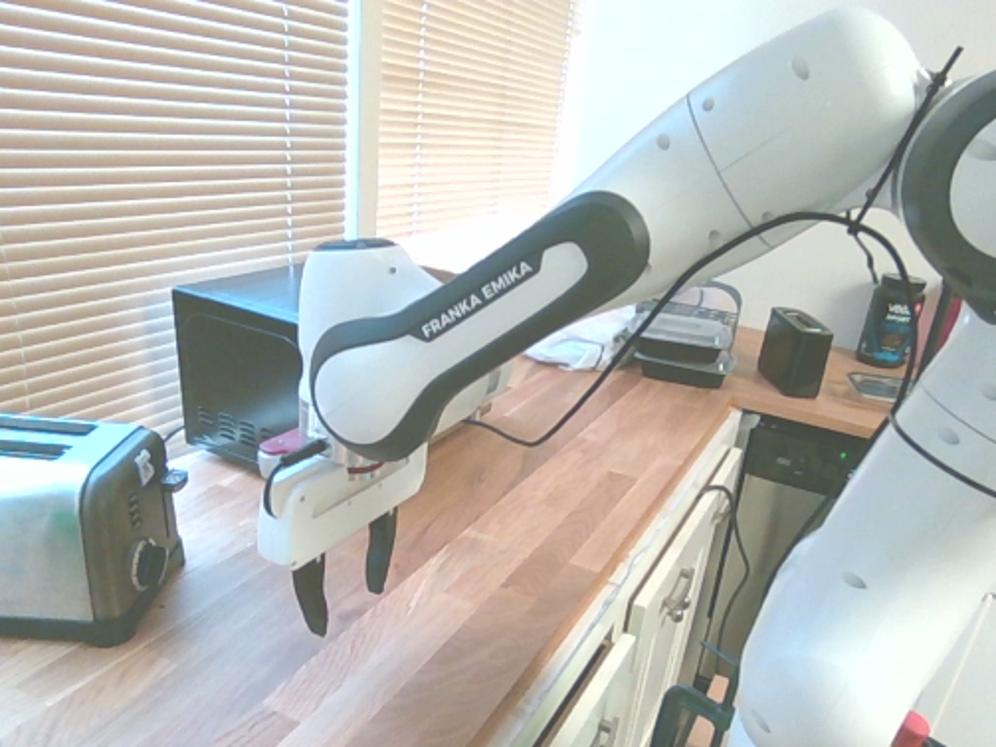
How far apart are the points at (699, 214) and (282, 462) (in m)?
0.36
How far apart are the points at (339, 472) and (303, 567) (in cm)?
9.4
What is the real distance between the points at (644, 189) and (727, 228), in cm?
5.5
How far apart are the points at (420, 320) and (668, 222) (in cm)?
16.2
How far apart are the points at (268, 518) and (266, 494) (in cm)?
2.6
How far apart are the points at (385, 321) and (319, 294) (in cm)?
12.4
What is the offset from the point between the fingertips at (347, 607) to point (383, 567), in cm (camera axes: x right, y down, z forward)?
3.1, -3.7, 1.8
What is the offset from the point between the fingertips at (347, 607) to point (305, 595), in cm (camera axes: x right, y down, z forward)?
-2.3, -2.1, -6.2
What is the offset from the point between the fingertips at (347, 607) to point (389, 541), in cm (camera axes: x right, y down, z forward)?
3.8, -6.3, 1.4
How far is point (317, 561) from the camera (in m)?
0.68
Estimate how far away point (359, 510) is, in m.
0.70
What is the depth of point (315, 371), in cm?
53.1
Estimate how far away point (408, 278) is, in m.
0.60
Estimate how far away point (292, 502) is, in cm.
61.8
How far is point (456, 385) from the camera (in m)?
0.50
